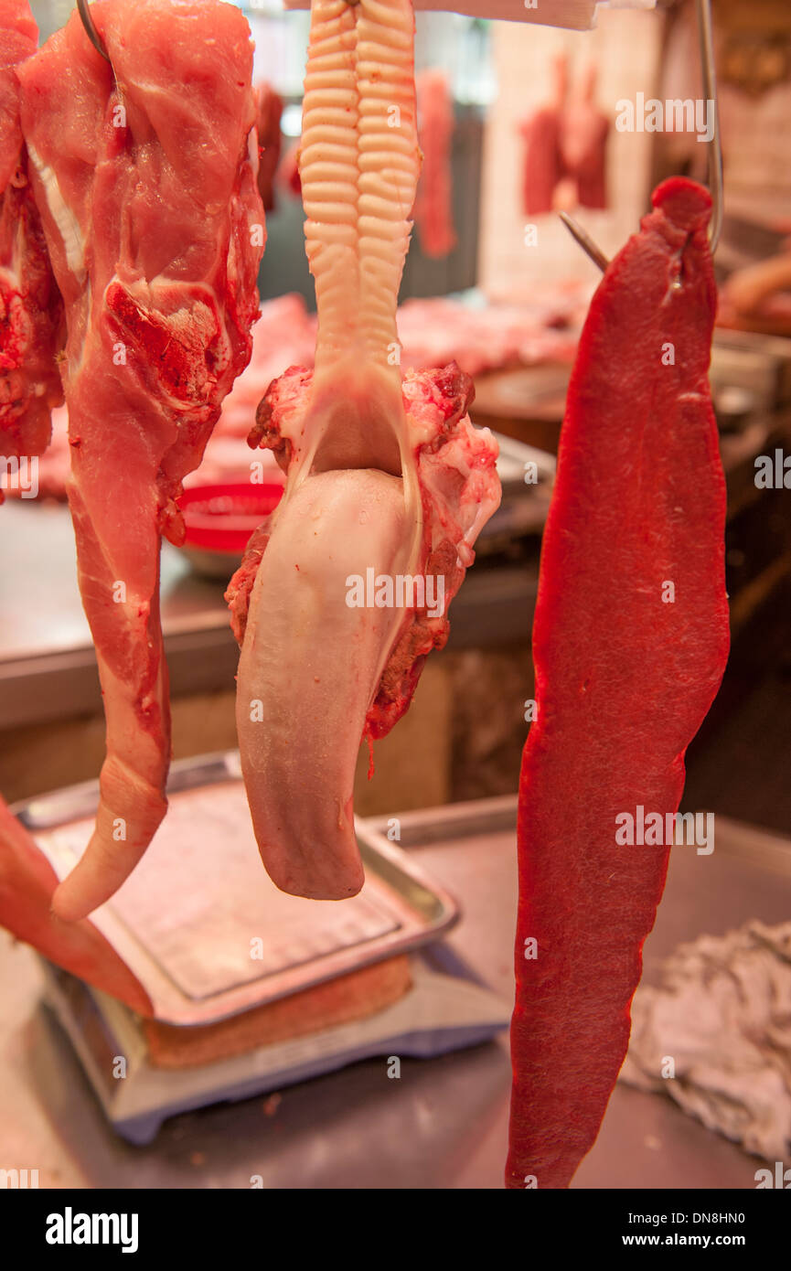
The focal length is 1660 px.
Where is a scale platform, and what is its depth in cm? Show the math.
Position in the image: (252, 961)
Edge pixels: (42, 961), (507, 1003)
Size in the image = sqrt((507 - 42)^2 + (1003 - 961)^2) = 467 px
Real size ≈ 28.8 cm
Distance = focal length * real size / size in the image = 1660 * 28.8 / 467 = 102.4 cm
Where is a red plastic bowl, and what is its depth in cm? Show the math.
Position in the image: (227, 514)
Edge pixels: (185, 528), (282, 494)
Size in the image = sqrt((282 - 185)^2 + (528 - 494)^2) = 103 px
Real size ≈ 10.5 cm
Distance = focal length * real size / size in the image = 1660 * 10.5 / 103 = 169.2 cm
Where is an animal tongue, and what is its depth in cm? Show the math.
Position in the image: (316, 674)
Edge pixels: (290, 891), (340, 472)
Size in the image = sqrt((340 - 290)^2 + (891 - 472)^2) = 422 px
Real size ≈ 18.0 cm
Distance = focal length * real size / size in the image = 1660 * 18.0 / 422 = 70.8 cm
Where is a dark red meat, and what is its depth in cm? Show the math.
Position in the image: (614, 674)
Edge pixels: (552, 1185), (674, 178)
Size in the image = sqrt((674 - 552)^2 + (1185 - 178)^2) = 1014 px
Real size ≈ 45.1 cm
Distance = focal length * real size / size in the image = 1660 * 45.1 / 1014 = 73.8 cm
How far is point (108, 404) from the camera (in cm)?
76.3
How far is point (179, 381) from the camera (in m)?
0.757
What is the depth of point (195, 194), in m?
0.739
